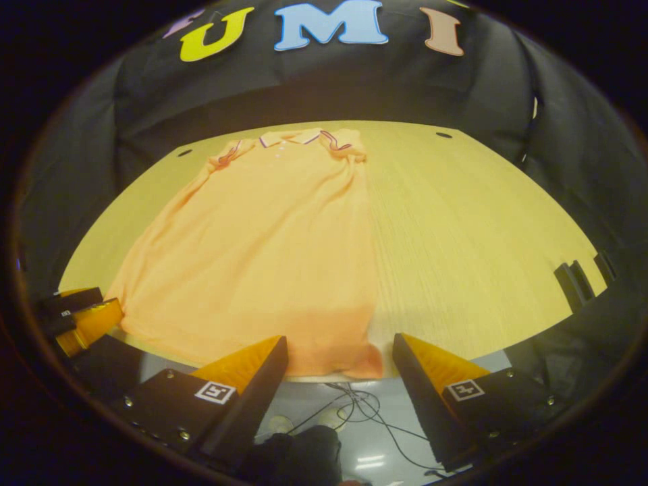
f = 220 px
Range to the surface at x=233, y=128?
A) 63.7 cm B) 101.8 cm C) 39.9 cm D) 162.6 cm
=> A
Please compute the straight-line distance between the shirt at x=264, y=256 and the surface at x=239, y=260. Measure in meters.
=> 0.027 m
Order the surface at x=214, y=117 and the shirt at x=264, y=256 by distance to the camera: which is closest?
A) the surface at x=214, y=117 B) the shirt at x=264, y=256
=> B
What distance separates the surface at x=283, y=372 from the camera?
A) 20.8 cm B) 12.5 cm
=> B
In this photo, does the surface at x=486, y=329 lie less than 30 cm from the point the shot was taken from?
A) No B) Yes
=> B
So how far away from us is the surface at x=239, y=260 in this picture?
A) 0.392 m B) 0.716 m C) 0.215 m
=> C
